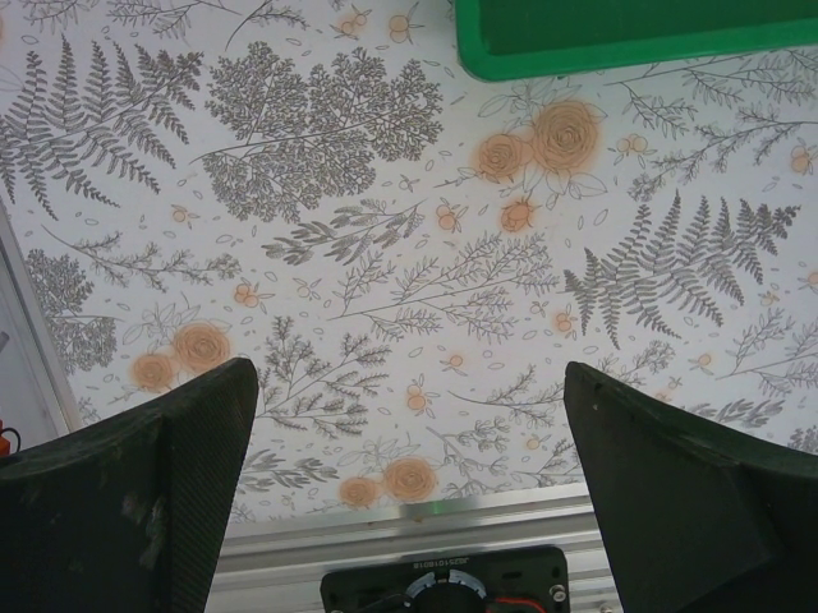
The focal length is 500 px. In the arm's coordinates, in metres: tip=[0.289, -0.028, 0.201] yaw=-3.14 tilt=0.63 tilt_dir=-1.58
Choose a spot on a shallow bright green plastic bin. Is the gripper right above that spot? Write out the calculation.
Shallow bright green plastic bin: at (509, 38)
Spot straight below the gripper: (409, 267)
Gap right in the picture ≈ 0.059 m
Gap up in the picture ≈ 0.139 m
Picture right, in the arm's axes = (cos(yaw), sin(yaw)) = (cos(-3.14), sin(-3.14)) = (-1.000, -0.002)
Picture up, in the arm's axes = (-sin(yaw), cos(yaw)) = (0.002, -1.000)
Move = gap right · picture right + gap up · picture up = 0.059 · (-1.000, -0.002) + 0.139 · (0.002, -1.000) = (-0.059, -0.139) m
New position = tip + move = (0.289, -0.028) + (-0.059, -0.139) = (0.230, -0.167) m
Length of the move = √((-0.059)² + (-0.139)²) = 0.151 m
Lined up (within 0.02 m)? 0.151 ≥ 0.02, so no
